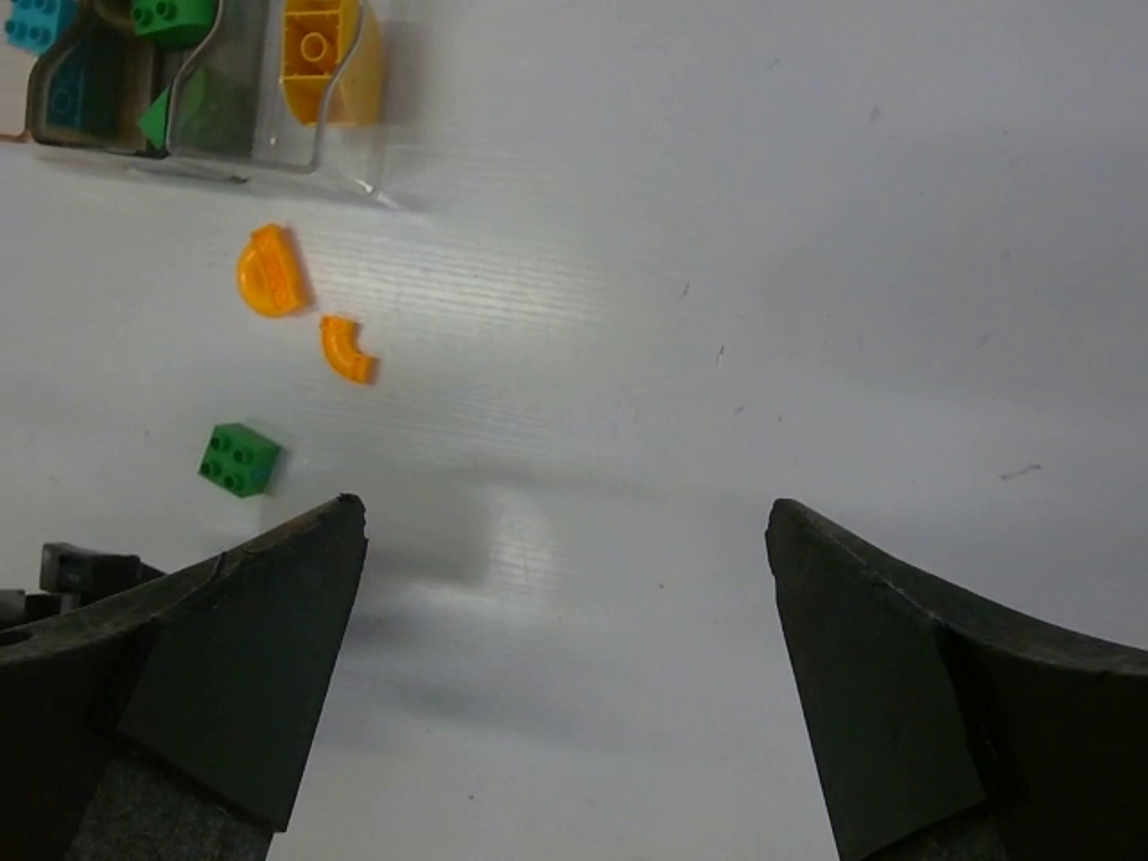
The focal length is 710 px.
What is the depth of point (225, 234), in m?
0.404
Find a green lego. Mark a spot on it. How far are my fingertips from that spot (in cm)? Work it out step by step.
Where the fingertips would meet: at (563, 514), depth ~ 14.9 cm
Green lego: at (241, 456), depth ~ 39.1 cm
Ahead = object depth - fingertip depth = 39.1 - 14.9 = 24.2 cm
Right of the fingertips ~ -18.8 cm
Down from the fingertips ~ -0.2 cm
Total distance = sqrt(ahead**2 + right**2 + down**2) = sqrt(24.2**2 + (-18.8)**2 + (-0.2)**2) = 30.6 cm
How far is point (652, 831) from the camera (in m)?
0.379
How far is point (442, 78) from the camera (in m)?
0.372
